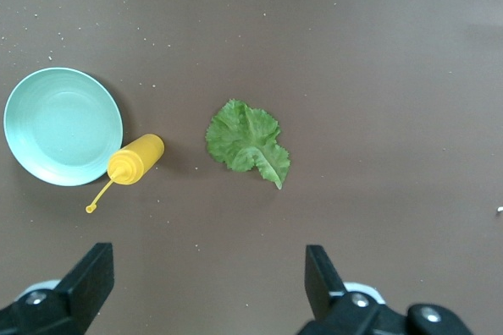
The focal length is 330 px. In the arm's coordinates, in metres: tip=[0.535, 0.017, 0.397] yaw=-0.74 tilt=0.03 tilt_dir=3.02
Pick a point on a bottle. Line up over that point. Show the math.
Bottle: at (131, 162)
Going straight down, the gripper lands at: (232, 137)
Gap right in the picture ≈ -0.124 m
Gap up in the picture ≈ -0.011 m
Picture right, in the arm's axes = (cos(yaw), sin(yaw)) = (cos(-0.74), sin(-0.74)) = (0.738, -0.674)
Picture up, in the arm's axes = (-sin(yaw), cos(yaw)) = (0.674, 0.738)
Move = gap right × picture right + gap up × picture up = -0.124 × (0.738, -0.674) + (-0.011) × (0.674, 0.738) = (-0.099, 0.075) m
Target = tip + move = (0.535, 0.017) + (-0.099, 0.075) = (0.436, 0.092) m
Distance to move = √((-0.099)² + 0.075²) = 0.124 m
Already lined up (within 0.02 m)? 0.124 ≥ 0.02, so no
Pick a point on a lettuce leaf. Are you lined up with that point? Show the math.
Lettuce leaf: at (242, 132)
Going straight down, the gripper lands at: (232, 137)
Gap right in the picture ≈ 0.018 m
Gap up in the picture ≈ 0.008 m
Picture right, in the arm's axes = (cos(yaw), sin(yaw)) = (cos(-0.74), sin(-0.74)) = (0.738, -0.674)
Picture up, in the arm's axes = (-sin(yaw), cos(yaw)) = (0.674, 0.738)
Move = gap right × picture right + gap up × picture up = 0.018 × (0.738, -0.674) + 0.008 × (0.674, 0.738) = (0.019, -0.006) m
Target = tip + move = (0.535, 0.017) + (0.019, -0.006) = (0.554, 0.011) m
Distance to move = √(0.019² + (-0.006)²) = 0.01992 m
Lined up (within 0.02 m)? 0.01992 < 0.02, so yes
